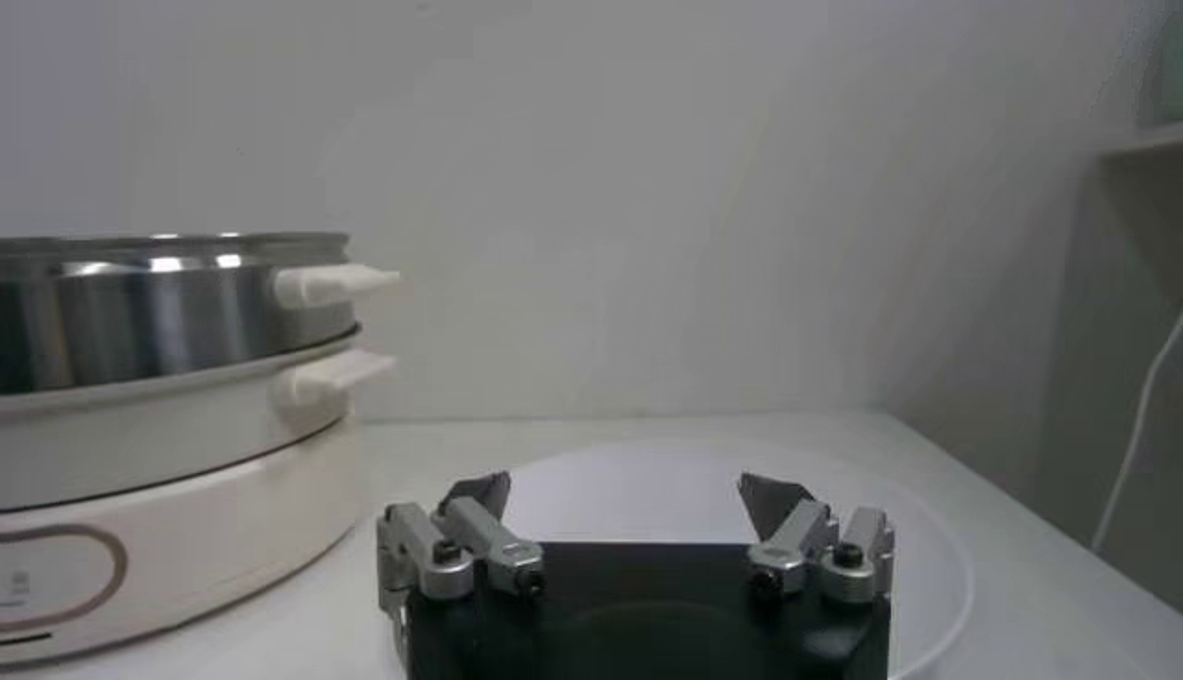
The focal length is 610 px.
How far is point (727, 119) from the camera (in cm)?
62.9
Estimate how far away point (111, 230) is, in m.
0.712
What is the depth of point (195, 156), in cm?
69.0
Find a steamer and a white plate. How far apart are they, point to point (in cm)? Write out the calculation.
Steamer: at (167, 444), depth ≈ 32.0 cm
White plate: at (610, 485), depth ≈ 48.5 cm
Difference in the image plane ≈ 24.4 cm
Depth difference = 48.5 - 32.0 = 16.5 cm
Total distance = √(difference in the image plane² + depth difference²) = √(24.4² + 16.5²) = 29.5 cm
